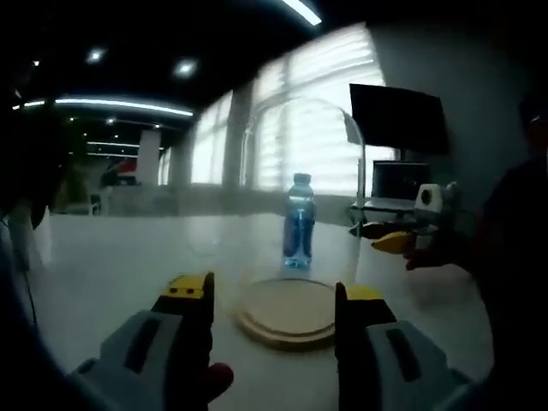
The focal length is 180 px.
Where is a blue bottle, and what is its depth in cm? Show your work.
Location: (300, 205)
Edges: (285, 220), (314, 222)
Span in the image = √((314 - 285)² + (222 - 220)²) = 29 px
Actual span ≈ 6.4 cm
Distance = focal length × actual span / span in the image = 180 × 6.4 / 29 = 39.7 cm
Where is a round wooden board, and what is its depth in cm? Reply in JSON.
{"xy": [288, 314], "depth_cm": 20.4}
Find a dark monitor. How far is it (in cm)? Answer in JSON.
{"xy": [396, 179], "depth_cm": 90.9}
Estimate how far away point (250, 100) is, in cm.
237.4
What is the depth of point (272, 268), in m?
0.41
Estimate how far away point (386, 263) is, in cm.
41.1
